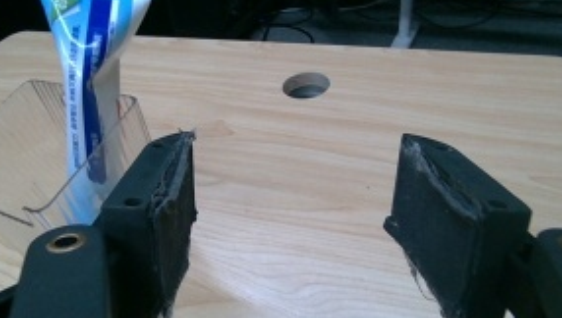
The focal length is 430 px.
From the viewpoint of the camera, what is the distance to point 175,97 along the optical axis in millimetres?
468

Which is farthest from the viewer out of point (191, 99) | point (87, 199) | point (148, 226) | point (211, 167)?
point (191, 99)

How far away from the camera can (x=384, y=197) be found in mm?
326

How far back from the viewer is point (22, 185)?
12.21 inches

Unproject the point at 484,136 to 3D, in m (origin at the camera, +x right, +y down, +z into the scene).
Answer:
(0.167, -0.019, 0.358)

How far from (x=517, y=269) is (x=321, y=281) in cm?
22.2

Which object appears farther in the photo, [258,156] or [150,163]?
[258,156]

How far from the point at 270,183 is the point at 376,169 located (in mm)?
86

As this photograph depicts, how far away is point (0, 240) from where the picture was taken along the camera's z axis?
1.145ft

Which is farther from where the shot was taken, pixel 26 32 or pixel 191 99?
pixel 26 32

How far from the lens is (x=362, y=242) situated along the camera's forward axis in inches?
11.82

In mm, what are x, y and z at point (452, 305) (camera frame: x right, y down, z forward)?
(31, 27, 80)

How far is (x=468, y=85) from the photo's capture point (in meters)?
0.412

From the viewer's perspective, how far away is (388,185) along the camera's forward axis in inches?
13.16

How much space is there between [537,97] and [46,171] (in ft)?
1.379

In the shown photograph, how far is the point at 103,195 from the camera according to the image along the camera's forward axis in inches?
9.81

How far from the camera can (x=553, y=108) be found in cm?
37.2

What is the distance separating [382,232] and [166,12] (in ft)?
4.688

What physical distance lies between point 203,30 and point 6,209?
4.624 ft

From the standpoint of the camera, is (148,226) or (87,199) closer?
(148,226)

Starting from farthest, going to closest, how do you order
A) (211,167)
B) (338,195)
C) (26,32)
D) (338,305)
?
(26,32), (211,167), (338,195), (338,305)

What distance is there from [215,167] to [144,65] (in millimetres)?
234

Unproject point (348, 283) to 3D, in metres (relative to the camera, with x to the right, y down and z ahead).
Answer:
(0.043, 0.080, 0.279)
